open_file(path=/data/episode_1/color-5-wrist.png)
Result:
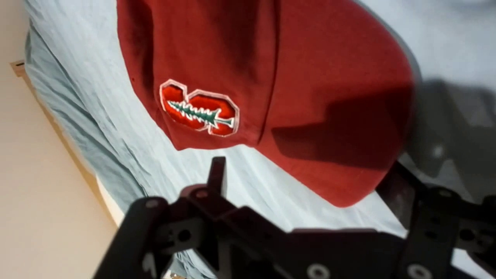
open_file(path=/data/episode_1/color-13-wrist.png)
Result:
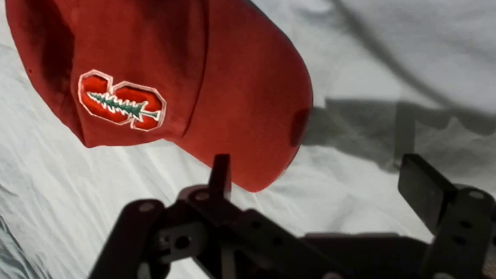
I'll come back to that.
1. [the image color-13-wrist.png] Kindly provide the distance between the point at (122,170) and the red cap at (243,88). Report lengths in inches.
10.0 inches
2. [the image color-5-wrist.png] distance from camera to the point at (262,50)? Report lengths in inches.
6.3 inches
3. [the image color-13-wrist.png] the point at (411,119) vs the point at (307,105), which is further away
The point at (307,105)
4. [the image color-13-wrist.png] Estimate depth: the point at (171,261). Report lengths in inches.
4.5 inches
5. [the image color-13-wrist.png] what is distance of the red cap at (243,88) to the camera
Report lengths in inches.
7.9 inches
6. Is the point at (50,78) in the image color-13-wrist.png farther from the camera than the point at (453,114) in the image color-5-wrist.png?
Yes
